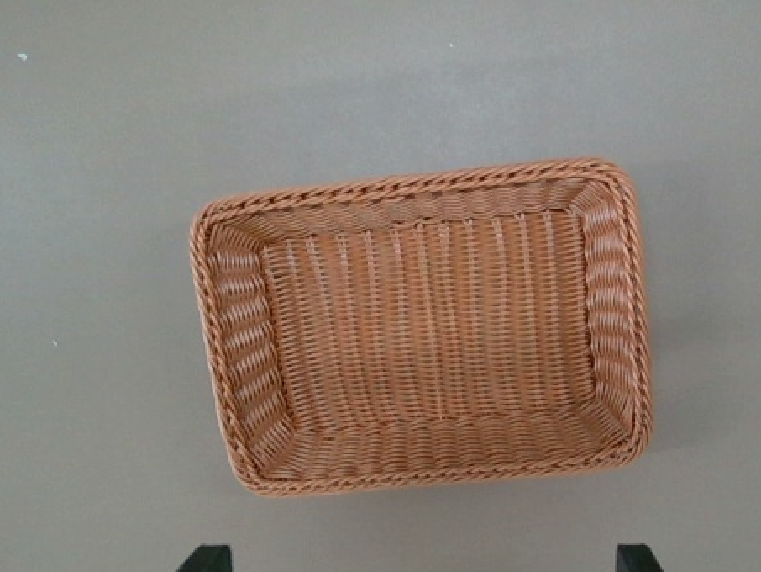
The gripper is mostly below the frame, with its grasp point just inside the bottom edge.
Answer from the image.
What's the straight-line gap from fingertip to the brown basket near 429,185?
About 0.364 m.
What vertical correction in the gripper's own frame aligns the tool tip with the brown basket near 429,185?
Up by 0.129 m.
